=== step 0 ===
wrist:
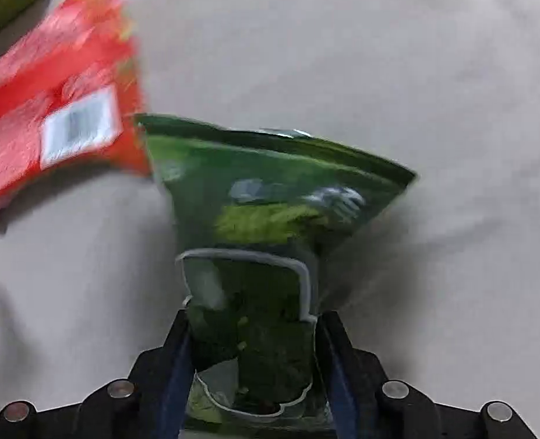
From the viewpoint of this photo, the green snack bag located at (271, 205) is 85 millimeters away.
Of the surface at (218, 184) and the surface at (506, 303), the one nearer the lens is the surface at (218, 184).
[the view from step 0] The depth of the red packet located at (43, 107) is 118 millimeters.
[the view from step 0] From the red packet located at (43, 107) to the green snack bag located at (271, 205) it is 106 millimeters.
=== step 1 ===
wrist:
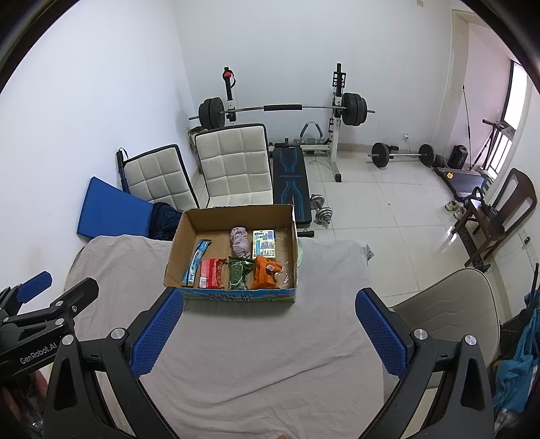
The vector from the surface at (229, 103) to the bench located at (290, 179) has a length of 891 millimeters.
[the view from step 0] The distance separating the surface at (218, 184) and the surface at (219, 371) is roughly 55 millimeters.
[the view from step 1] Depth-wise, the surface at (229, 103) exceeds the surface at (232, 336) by 1161 millimeters.
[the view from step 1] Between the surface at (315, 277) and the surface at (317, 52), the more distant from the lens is the surface at (317, 52).
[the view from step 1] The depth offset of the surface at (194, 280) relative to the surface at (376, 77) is -976 millimeters.
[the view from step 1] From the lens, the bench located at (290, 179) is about 1655 millimeters away.
